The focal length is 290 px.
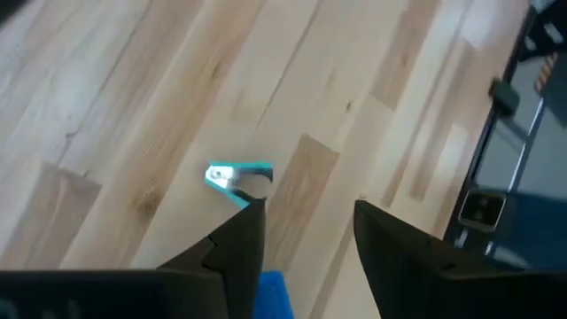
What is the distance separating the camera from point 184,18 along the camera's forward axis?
9.17 inches

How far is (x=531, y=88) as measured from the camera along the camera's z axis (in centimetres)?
41.4

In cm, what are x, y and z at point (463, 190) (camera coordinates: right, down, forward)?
(22.7, 3.5, 36.2)

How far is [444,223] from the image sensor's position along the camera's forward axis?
35.6 cm

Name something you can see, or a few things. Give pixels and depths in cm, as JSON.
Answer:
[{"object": "teal stapler remover", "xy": [236, 174], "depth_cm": 24.0}]

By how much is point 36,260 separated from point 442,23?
457 mm

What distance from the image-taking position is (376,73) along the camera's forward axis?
0.307m

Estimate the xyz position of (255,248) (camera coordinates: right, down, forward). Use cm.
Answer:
(-0.9, 2.5, 8.4)

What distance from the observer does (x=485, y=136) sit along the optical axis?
14.89 inches

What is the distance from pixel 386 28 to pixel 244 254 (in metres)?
0.317

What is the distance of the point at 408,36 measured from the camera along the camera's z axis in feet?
1.058

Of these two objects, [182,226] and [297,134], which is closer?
[182,226]

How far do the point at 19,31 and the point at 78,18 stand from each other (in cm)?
3.6

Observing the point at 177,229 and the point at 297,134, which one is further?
the point at 297,134

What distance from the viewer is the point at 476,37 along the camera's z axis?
1.197 feet

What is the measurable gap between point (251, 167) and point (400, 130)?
0.182 m

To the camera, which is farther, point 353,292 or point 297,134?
point 353,292

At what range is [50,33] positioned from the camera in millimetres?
200
